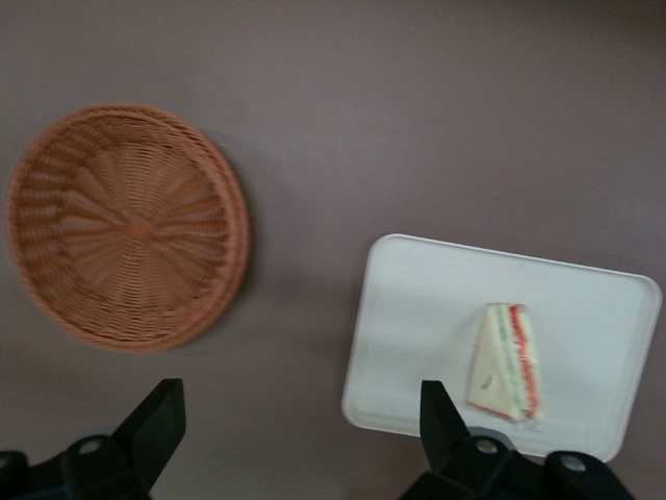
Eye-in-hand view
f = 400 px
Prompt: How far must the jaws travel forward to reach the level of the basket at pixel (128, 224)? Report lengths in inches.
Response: 14.1

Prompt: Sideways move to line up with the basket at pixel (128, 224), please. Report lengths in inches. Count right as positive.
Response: -9.8

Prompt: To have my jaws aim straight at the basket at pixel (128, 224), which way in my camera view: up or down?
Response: up

